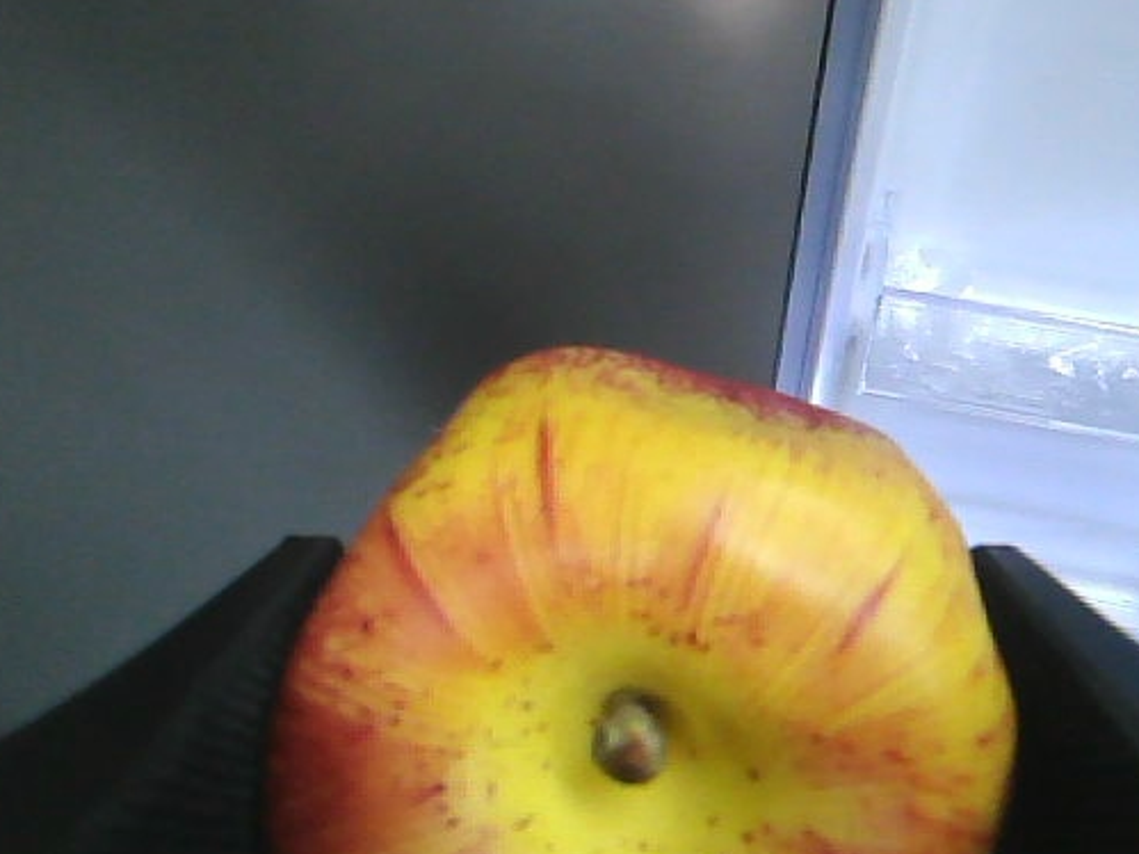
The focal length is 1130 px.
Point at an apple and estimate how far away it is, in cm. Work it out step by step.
Pixel: (651, 661)
Edge pixels: (300, 635), (989, 635)
Apparent size = 989 - 300 = 689 px
True size: about 6.0 cm
Depth = focal length * true size / apparent size = 1130 * 6.0 / 689 = 9.8 cm
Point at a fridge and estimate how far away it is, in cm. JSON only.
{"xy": [1094, 240], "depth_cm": 60.2}
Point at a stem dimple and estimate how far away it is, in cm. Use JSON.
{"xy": [631, 740], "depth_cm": 9.5}
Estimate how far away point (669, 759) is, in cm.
9.6
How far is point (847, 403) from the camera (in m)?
0.71
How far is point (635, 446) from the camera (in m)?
0.10
